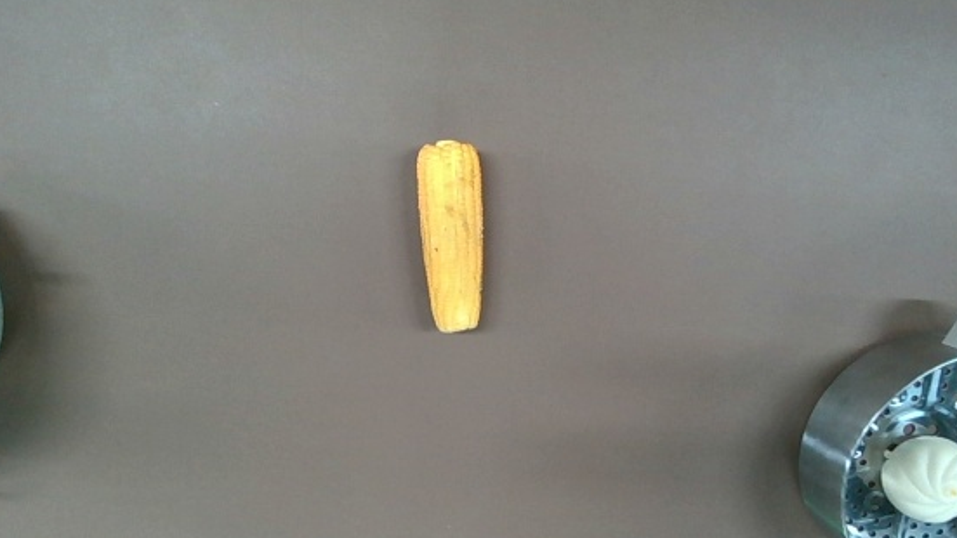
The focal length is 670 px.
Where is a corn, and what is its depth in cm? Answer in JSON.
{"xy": [450, 183], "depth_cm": 52.3}
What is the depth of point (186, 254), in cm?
57.8
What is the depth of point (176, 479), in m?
0.619
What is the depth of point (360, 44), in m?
0.546
